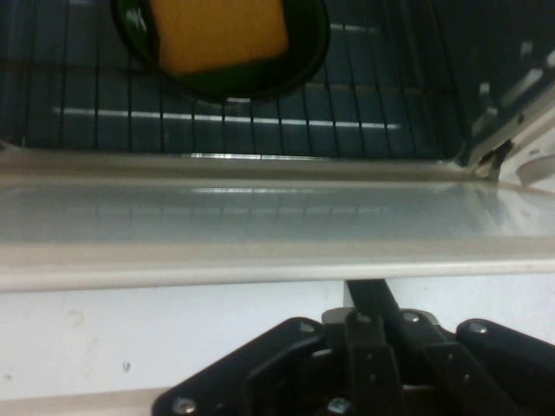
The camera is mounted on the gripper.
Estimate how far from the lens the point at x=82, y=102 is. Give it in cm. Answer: Roughly 42.1 centimeters from the viewpoint.
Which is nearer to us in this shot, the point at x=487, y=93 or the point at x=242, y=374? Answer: The point at x=242, y=374 is nearer.
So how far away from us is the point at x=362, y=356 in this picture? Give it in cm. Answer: Approximately 11.2 centimeters.
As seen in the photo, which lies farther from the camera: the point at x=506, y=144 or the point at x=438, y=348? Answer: The point at x=506, y=144 is deeper.
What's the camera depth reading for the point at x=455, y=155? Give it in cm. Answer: About 43.5 centimeters from the camera.
